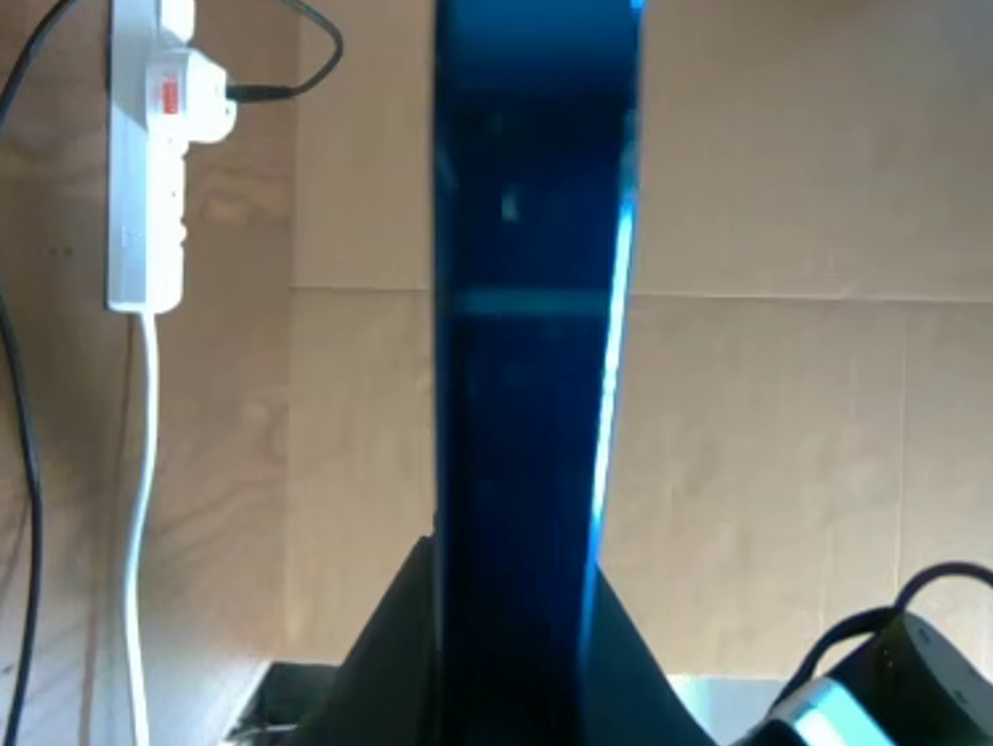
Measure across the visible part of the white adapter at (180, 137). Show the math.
Real size ≈ 6.1 cm
Opposite edges: (109, 137), (220, 138)
Size in the image = √((220 - 109)² + (138 - 137)²) = 111 px
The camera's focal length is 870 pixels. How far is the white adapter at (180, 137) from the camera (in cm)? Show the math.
Depth = focal length · real size / size in the image = 870 · 6.1 / 111 = 47.8 cm
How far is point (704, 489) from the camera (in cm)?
91.0
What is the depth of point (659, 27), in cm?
90.1
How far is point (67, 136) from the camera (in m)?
0.446
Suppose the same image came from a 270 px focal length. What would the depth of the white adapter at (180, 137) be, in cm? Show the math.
Depth = focal length · real size / size in the image = 270 · 6.1 / 111 = 14.8 cm
